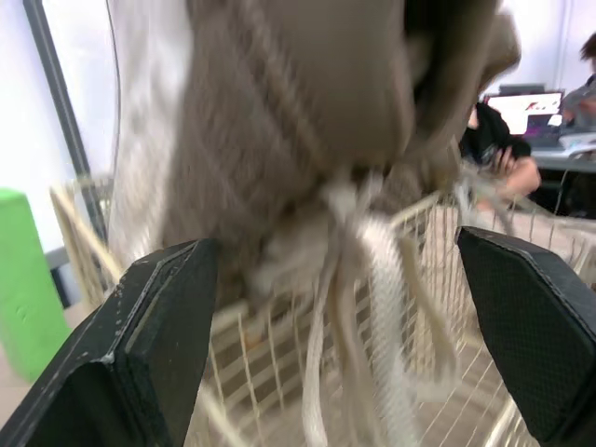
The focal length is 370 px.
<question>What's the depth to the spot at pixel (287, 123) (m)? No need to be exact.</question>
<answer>About 0.09 meters</answer>
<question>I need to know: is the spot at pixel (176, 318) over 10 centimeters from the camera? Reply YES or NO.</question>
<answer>NO</answer>
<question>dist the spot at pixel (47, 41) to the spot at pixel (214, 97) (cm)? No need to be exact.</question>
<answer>About 70 centimeters</answer>
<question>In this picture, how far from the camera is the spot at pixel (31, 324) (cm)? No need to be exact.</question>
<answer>About 33 centimeters</answer>
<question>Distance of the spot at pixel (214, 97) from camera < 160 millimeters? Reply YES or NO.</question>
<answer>YES</answer>
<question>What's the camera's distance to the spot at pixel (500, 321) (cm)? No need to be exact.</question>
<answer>About 8 centimeters</answer>
